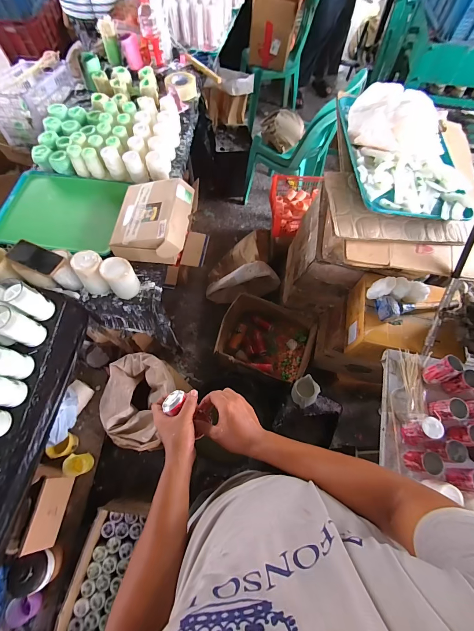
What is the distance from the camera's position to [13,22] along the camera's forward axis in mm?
1817

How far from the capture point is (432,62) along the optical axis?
1270mm

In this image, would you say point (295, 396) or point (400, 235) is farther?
point (295, 396)

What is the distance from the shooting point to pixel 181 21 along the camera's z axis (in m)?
1.354

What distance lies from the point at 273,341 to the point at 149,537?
1130mm

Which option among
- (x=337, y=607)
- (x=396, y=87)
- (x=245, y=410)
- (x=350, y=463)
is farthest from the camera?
(x=396, y=87)

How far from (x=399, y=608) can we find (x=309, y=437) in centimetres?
102.6

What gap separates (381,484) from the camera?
0.406 m

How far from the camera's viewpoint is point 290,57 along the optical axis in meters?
1.965

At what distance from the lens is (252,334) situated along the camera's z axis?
1506 mm

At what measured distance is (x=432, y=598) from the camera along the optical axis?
0.655ft

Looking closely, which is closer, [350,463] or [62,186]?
[350,463]

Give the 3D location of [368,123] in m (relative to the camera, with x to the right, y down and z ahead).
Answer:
(0.352, -0.506, 0.778)

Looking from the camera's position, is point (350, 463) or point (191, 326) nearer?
point (350, 463)

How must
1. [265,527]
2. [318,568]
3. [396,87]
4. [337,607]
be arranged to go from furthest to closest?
[396,87] > [265,527] > [318,568] > [337,607]

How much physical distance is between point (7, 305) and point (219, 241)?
1.268m

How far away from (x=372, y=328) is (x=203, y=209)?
4.489 ft

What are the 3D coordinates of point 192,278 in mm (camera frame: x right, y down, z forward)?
(-250, -205, 1657)

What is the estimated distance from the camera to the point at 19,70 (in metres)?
1.551

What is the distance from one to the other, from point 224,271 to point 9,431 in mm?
1164

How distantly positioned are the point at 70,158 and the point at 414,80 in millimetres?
1519

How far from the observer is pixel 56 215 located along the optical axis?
3.357ft

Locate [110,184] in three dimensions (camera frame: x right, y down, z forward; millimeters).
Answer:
(-452, -470, 1075)
